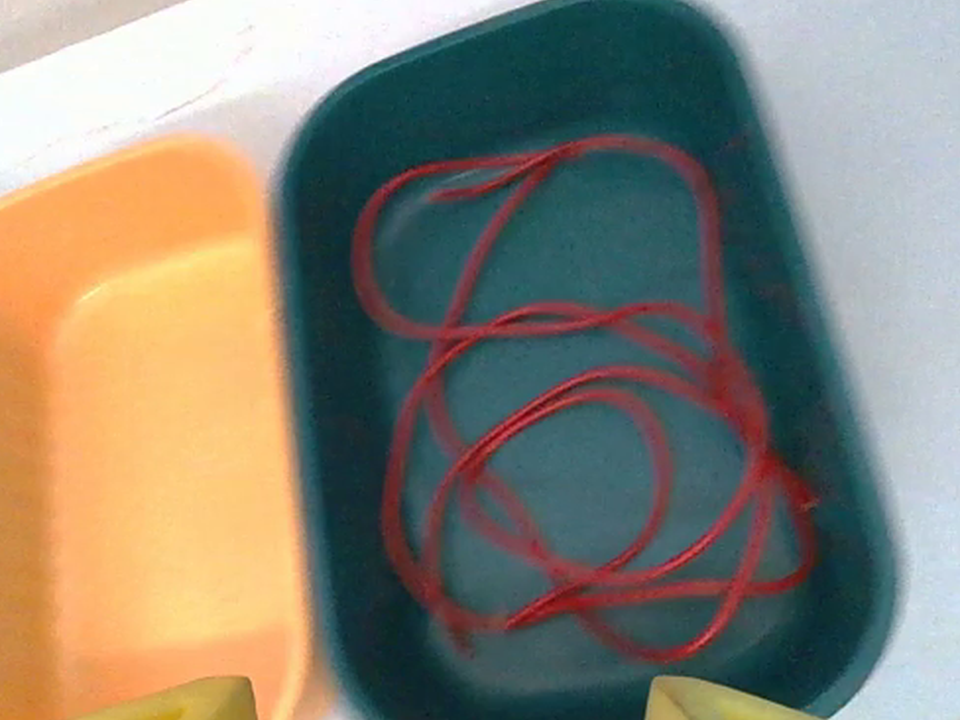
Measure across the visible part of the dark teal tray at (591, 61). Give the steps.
Real size ≈ 16.0 cm
Opposite edges: (303, 471), (820, 318)
Size in the image = √((820 − 303)² + (471 − 318)²) = 539 px
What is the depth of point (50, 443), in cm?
35.8
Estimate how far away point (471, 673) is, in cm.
28.0
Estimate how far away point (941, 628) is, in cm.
24.4
